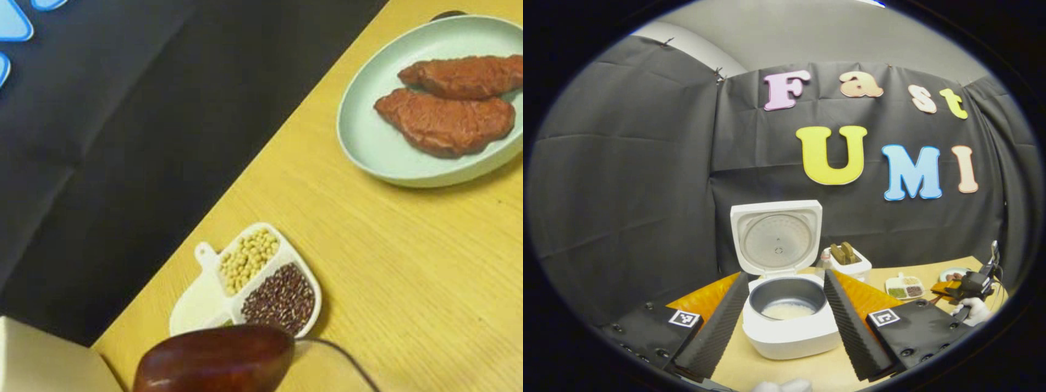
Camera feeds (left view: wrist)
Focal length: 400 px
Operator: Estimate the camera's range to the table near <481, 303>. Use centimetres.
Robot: ~20.5 cm
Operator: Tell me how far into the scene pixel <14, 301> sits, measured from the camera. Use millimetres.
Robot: ~501 mm
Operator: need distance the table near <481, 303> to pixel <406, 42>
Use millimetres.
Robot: ~296 mm
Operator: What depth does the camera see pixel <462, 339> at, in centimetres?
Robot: ~19.9 cm
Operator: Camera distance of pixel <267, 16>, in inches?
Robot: ~21.0 in
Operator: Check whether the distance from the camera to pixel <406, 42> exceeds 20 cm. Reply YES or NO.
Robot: YES
